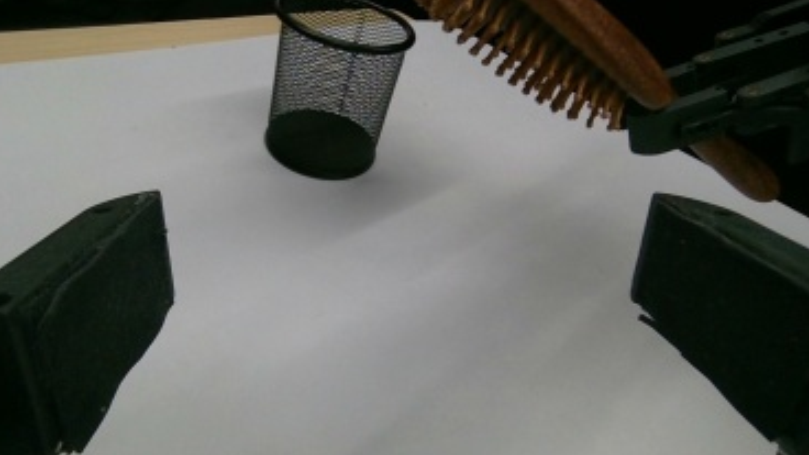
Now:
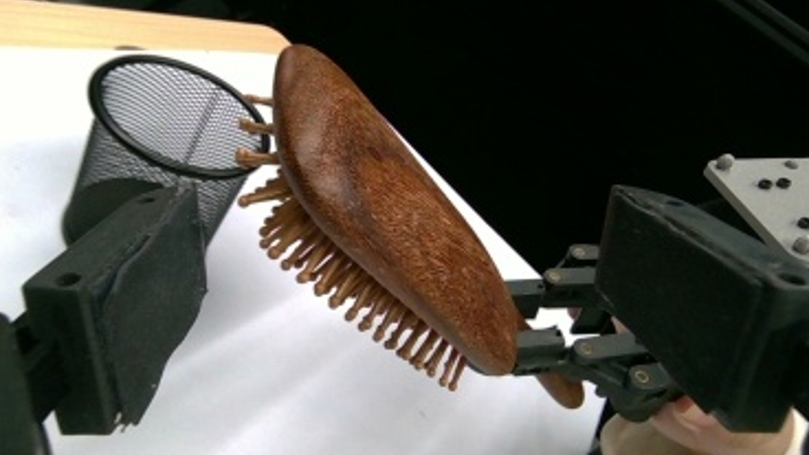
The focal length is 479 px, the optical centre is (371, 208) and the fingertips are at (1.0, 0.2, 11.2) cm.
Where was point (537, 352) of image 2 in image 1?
[698, 110]
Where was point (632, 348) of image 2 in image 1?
[806, 76]
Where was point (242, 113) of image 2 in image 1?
[389, 21]
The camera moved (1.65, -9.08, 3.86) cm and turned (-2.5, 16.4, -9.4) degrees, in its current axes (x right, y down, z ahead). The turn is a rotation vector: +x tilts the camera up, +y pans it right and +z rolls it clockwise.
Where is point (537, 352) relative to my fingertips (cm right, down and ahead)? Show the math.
Match in image 1: (698, 110)
Lens distortion: small
With the camera's turn undone = (698, 110) rotated by (2.5, -16.4, 9.4) degrees = (539, 140)
Parallax in y = 140 − 352 = -212 px
Pixels from centre = 140 − 208 = -68 px
Depth = (focal length × move down − pixels from centre × move ahead) / parallax = (479 × (-9.08) − (-68) × 3.86) / (-212) = (-4349.32 − (-262.48)) / (-212) = -4086.84 / (-212) = 19.3 cm
Right of the camera = (x − centre x) × depth / focal length = (537 − 371) × 19.3 / 479 = 6.7 cm
Down from the camera = (y − centre y) × depth / focal length = (352 − 208) × 19.3 / 479 = 5.8 cm
From the fingertips = (right, down, depth) − fingertips = (6.7, 5.8, 19.3) − (1.0, 0.2, 11.2) = (5.7, 5.6, 8.1) cm
Would the fingertips close on that exact spot? no
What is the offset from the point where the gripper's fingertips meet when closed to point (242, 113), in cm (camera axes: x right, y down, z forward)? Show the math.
Match in image 1: (389, 21)
Lens distortion: small
With the camera's turn undone = (389, 21) rotated by (2.5, -16.4, 9.4) degrees = (283, -14)
Parallax in y = -14 − 113 = -127 px
Pixels from centre = -14 − 208 = -222 px
Depth = (focal length × move down − pixels from centre × move ahead) / parallax = (479 × (-9.08) − (-222) × 3.86) / (-127) = (-4349.32 − (-856.92)) / (-127) = -3492.4 / (-127) = 27.5 cm
Right of the camera = (x − centre x) × depth / focal length = (242 − 371) × 27.5 / 479 = -7.4 cm
Down from the camera = (y − centre y) × depth / focal length = (113 − 208) × 27.5 / 479 = -5.5 cm
From the fingertips = (right, down, depth) − fingertips = (-7.4, -5.5, 27.5) − (1.0, 0.2, 11.2) = (-8.4, -5.7, 16.3) cm
Would the fingertips close on that exact spot? no
